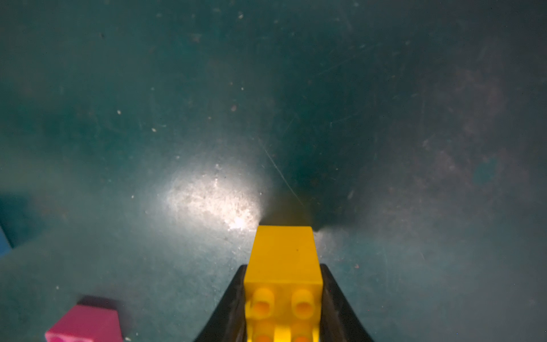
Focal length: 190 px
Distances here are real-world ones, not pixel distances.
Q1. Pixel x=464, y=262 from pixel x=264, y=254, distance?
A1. Straight line: 12.0 centimetres.

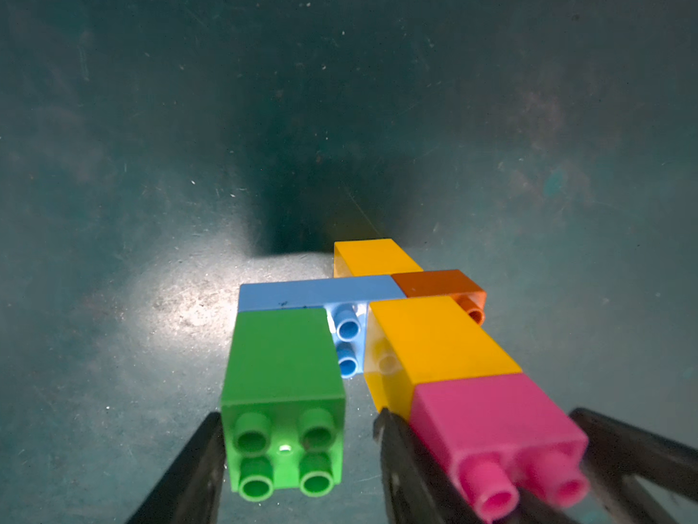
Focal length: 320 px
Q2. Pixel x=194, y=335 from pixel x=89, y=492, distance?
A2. Straight line: 13.1 centimetres.

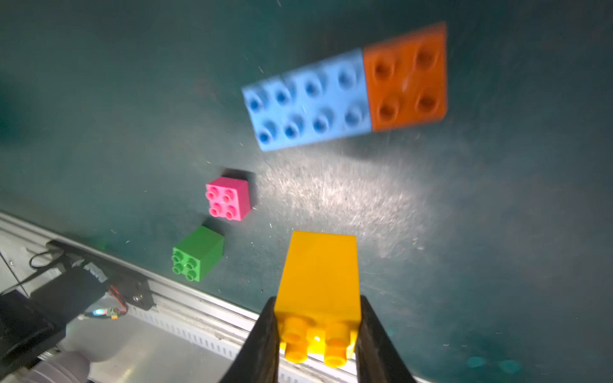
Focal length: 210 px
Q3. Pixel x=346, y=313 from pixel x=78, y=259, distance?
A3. Straight line: 48.4 centimetres.

